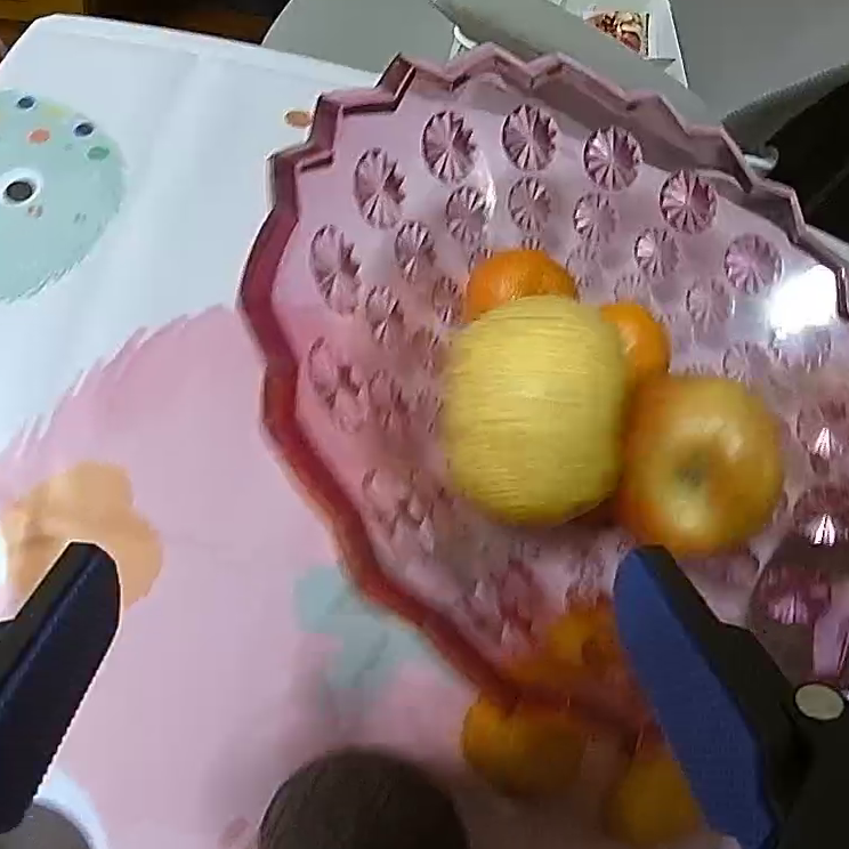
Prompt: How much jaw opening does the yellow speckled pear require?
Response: 6 centimetres.

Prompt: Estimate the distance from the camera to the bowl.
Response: 27 centimetres.

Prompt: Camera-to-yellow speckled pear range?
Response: 21 centimetres.

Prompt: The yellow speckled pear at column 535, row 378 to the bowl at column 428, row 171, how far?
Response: 11 centimetres.

